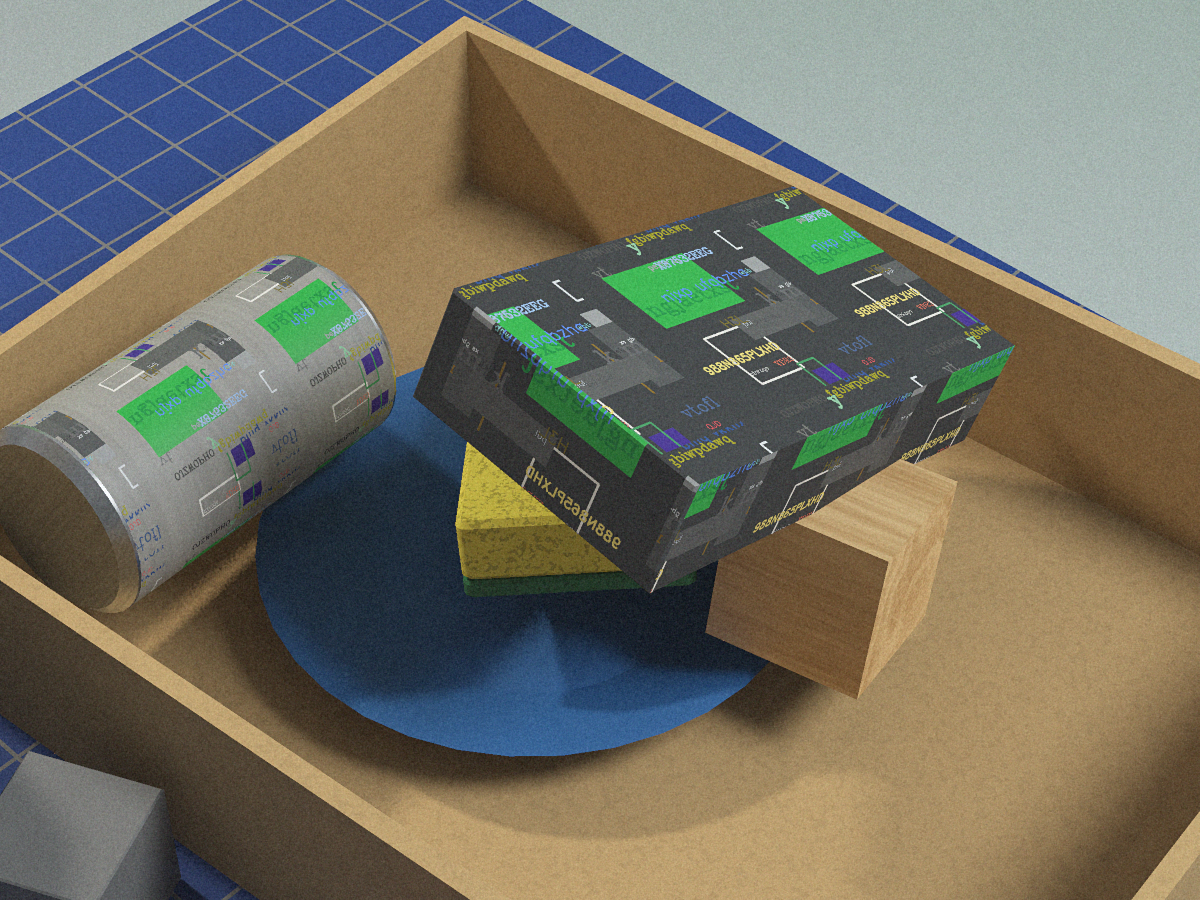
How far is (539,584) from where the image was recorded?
0.755 metres

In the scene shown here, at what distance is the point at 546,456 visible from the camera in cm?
67.6

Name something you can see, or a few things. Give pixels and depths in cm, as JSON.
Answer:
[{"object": "cube", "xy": [839, 580], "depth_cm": 72.4}, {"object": "box", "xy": [707, 378], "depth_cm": 69.2}]

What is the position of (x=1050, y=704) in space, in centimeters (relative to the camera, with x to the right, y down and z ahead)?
(14.2, 8.0, 77.9)

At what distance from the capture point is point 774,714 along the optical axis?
775mm

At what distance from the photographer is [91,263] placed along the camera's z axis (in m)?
0.935

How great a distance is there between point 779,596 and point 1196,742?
0.143 m

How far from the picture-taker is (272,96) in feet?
3.315

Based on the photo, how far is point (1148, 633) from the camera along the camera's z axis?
0.800 meters

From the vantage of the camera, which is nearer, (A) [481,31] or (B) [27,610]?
(B) [27,610]

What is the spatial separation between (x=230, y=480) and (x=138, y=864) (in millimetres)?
122

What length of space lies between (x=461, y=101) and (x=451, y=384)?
267mm

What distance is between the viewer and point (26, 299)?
3.019 ft

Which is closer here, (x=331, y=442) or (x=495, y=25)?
(x=331, y=442)

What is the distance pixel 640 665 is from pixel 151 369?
0.586 feet

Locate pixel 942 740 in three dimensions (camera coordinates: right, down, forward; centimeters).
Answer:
(10.6, 9.0, 76.8)

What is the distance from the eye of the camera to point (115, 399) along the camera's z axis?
29.19 inches

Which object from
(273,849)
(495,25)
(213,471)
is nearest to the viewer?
(273,849)
